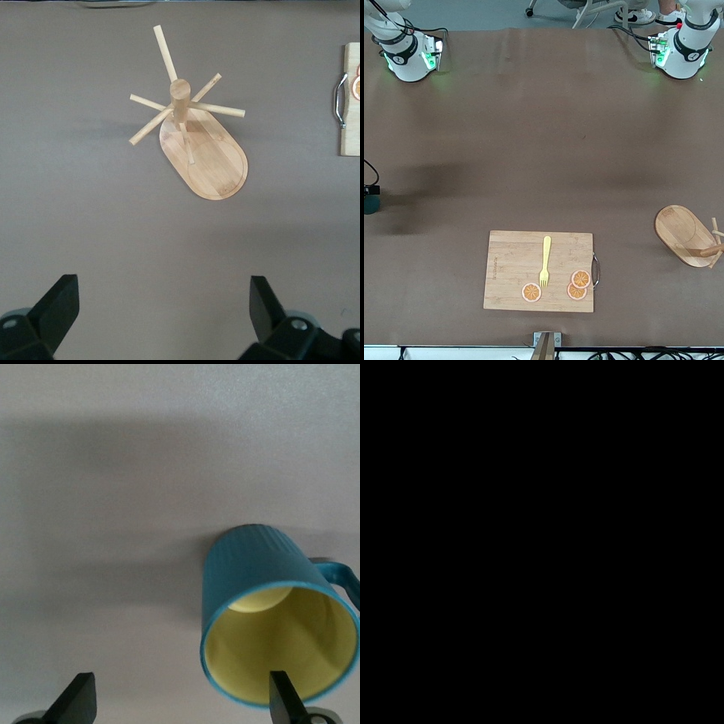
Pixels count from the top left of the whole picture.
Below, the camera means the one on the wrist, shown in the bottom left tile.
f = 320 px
1. Determine the vertical component, in the gripper camera image, of the cup at 269,611's offset from the gripper's pointing line. No need to be exact.
You need 1 centimetre up.
2. How far forward is the cup at 269,611, measured from the fingertips along where the gripper points? No need to be exact.
9 centimetres more.
3. Please say if the cup at 269,611 is on the left or right of the tool.
From what I can see, right.
